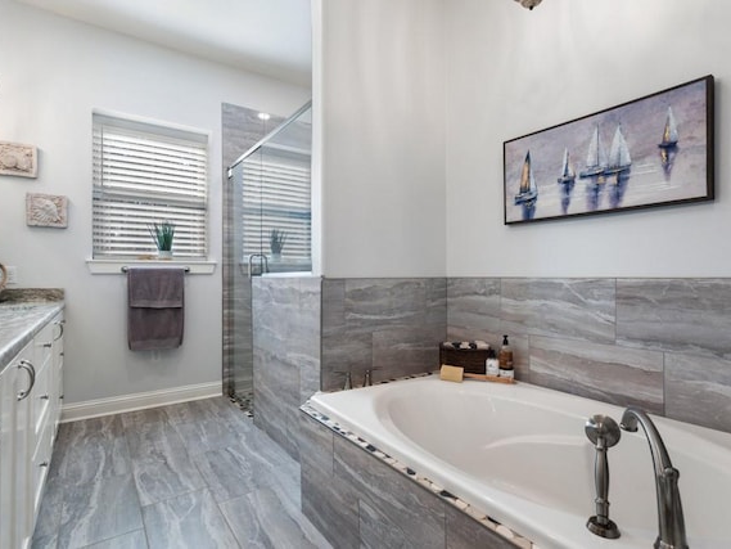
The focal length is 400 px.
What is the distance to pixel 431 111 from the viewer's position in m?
2.30

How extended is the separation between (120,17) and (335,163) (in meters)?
2.29

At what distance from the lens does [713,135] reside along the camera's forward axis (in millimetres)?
1333

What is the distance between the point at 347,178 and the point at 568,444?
1502 millimetres

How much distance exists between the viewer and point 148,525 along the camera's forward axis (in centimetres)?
171

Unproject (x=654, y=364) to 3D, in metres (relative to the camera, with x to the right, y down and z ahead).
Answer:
(1.07, 0.33, 1.48)

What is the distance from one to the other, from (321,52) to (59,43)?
2.26 m

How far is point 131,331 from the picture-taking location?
3.02 metres

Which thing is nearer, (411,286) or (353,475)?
(353,475)

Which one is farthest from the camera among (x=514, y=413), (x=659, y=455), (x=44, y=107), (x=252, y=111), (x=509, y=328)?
(x=252, y=111)

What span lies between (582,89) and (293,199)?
5.27 feet

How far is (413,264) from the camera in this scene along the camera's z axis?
2.24m

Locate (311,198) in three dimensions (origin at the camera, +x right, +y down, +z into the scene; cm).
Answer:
(-28, -40, 208)

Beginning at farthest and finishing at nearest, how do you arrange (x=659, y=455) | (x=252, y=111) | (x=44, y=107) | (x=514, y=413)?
1. (x=252, y=111)
2. (x=44, y=107)
3. (x=514, y=413)
4. (x=659, y=455)

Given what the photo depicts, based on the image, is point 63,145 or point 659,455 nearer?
point 659,455

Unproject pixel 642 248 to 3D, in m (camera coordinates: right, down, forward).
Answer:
(1.06, -0.10, 1.52)

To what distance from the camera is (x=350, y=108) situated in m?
2.02

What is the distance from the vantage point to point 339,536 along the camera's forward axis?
1.50 meters

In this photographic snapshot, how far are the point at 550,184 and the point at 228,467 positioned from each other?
7.30 feet

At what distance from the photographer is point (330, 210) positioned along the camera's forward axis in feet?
6.45

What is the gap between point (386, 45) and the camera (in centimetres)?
213

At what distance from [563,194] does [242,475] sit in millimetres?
2128
